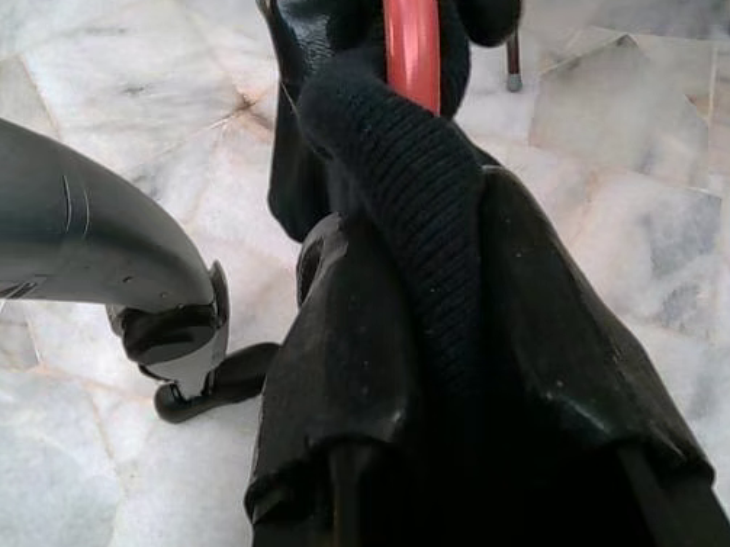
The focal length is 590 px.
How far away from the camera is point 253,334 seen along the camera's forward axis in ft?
2.82

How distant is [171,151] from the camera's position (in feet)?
3.30

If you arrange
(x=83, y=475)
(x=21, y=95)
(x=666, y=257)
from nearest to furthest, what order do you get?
(x=83, y=475) < (x=666, y=257) < (x=21, y=95)

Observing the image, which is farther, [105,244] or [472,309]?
[105,244]

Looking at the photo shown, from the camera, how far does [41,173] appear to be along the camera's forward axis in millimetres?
303

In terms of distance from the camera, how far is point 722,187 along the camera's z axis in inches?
37.91

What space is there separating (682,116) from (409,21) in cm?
113.0

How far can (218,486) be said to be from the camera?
0.77 meters

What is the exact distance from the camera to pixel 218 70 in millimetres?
1079

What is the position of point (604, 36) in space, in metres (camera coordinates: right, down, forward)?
(0.456, -0.452, 1.099)

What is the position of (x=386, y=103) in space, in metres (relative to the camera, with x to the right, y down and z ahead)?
(0.002, -0.020, 0.067)

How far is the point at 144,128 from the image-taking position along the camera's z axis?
3.368 ft

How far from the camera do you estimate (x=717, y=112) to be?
1.02m

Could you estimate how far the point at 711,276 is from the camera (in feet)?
2.95

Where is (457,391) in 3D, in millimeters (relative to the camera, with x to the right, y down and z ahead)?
(10, 12, 60)

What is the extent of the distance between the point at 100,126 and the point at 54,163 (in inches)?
31.53

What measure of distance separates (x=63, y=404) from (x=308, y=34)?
0.87m

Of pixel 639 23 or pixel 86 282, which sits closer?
pixel 86 282

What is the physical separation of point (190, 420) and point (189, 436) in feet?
0.07

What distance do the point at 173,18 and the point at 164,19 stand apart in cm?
1.7

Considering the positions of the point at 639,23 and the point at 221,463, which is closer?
the point at 221,463

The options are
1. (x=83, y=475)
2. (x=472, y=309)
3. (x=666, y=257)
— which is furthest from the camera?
(x=666, y=257)
